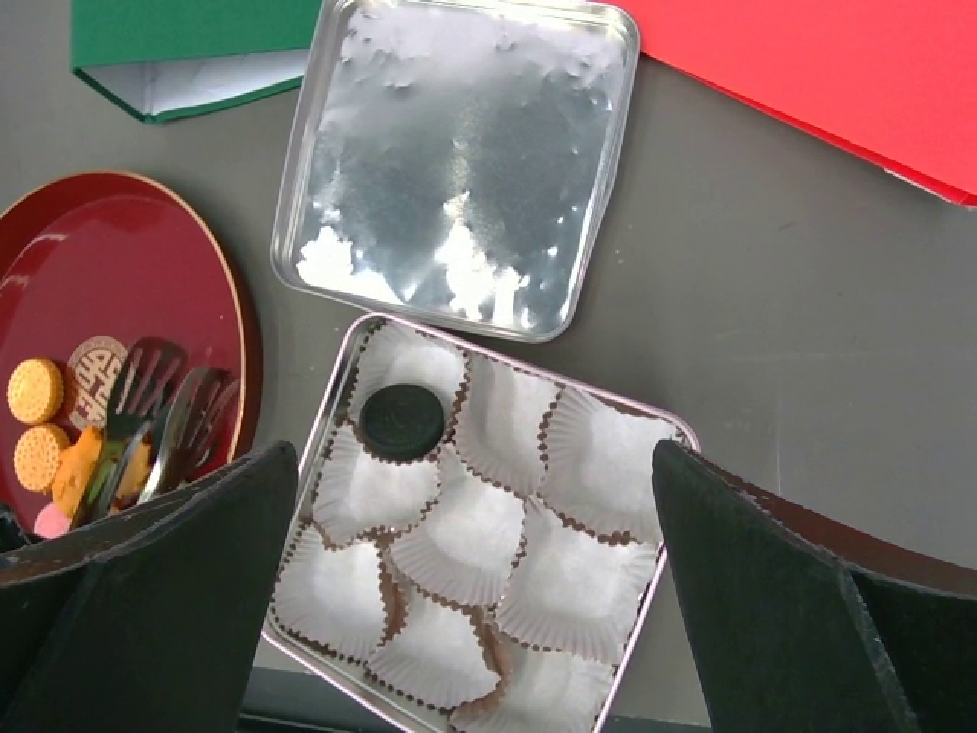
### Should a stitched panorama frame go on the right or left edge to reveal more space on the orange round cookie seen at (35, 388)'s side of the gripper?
left

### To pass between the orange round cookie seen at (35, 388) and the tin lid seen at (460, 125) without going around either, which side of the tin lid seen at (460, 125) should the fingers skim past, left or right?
left

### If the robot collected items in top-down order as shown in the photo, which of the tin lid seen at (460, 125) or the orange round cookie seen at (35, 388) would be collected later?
the orange round cookie

